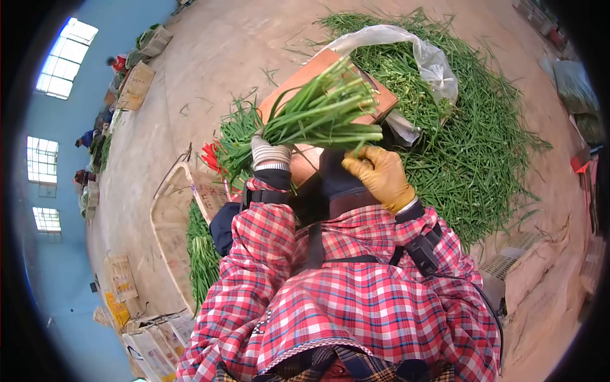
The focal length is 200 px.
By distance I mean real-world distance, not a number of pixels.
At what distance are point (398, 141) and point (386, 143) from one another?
5.0cm

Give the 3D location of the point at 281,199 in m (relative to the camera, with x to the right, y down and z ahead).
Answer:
(-0.058, 0.010, 0.338)

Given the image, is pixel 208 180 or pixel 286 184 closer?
pixel 286 184

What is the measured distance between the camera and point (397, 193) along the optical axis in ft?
0.935

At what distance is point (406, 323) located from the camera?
15.4 centimetres

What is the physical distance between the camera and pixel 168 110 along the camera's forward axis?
1.167m

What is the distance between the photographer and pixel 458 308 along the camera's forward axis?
0.157 metres

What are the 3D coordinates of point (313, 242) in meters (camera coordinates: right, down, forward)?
(-0.002, 0.099, 0.380)

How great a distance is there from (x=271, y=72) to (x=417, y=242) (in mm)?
1139

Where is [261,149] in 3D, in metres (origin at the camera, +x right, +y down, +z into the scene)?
(-0.098, -0.080, 0.347)

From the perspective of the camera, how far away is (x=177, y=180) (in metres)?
0.735

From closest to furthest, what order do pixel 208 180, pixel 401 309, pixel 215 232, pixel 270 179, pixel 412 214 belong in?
pixel 401 309 → pixel 412 214 → pixel 270 179 → pixel 215 232 → pixel 208 180

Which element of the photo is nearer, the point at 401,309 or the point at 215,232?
the point at 401,309

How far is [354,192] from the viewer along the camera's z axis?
465mm

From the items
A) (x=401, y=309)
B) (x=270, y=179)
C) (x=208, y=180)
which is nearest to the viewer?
(x=401, y=309)

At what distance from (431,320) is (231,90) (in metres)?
1.356

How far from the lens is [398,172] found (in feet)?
0.958

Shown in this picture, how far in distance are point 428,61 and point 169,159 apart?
1679mm

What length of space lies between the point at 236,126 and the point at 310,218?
0.486m

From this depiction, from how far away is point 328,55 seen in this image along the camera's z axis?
0.608 meters

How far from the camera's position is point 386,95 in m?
0.538

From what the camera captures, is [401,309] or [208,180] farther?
[208,180]

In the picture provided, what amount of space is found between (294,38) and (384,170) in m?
1.185
